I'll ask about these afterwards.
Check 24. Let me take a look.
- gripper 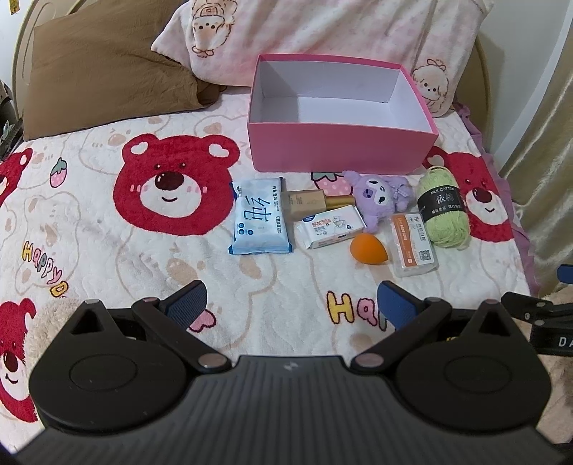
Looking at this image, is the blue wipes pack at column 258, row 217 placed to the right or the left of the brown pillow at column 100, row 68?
right
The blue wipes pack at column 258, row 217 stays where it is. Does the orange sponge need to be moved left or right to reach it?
left
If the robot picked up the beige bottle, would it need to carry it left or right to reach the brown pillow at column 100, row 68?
left
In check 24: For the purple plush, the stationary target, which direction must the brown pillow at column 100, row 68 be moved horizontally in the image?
right
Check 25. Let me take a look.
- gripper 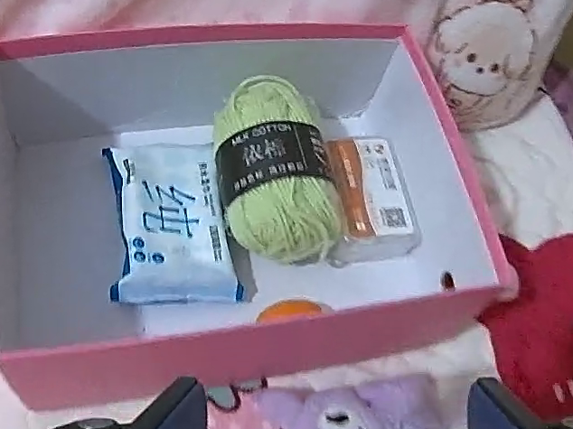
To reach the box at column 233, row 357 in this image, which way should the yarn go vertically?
down
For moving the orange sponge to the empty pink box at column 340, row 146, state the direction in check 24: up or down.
up
